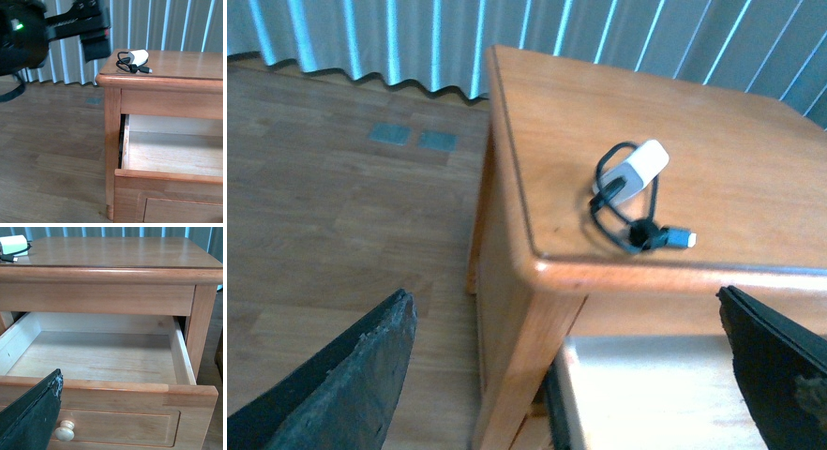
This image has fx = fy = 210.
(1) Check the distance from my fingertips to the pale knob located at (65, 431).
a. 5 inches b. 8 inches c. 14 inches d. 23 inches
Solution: b.
